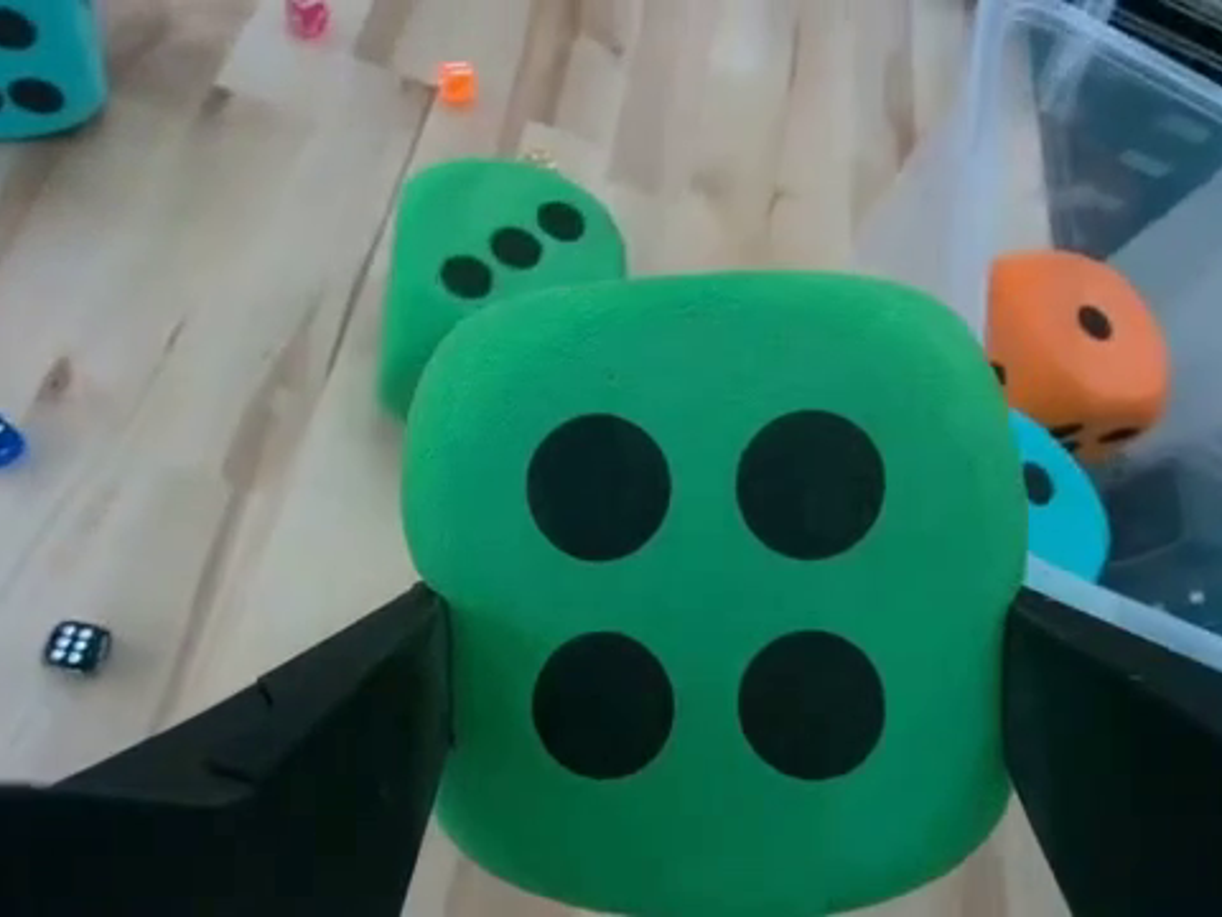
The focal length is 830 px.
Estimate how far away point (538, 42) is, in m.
0.429
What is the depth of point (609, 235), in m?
0.289
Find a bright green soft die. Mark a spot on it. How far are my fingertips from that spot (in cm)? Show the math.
Where the fingertips would meet: at (725, 610), depth ≈ 11.0 cm
Bright green soft die: at (719, 495), depth ≈ 9.7 cm
Forward = object depth − fingertip depth = 9.7 − 11.0 = -1.3 cm
Right of the fingertips ≈ -0.2 cm
Down from the fingertips ≈ -1.6 cm
Straight-line distance = √(forward² + right² + down²) = √((-1.3)² + (-0.2)² + (-1.6)²) = 2.1 cm
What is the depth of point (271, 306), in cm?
32.3
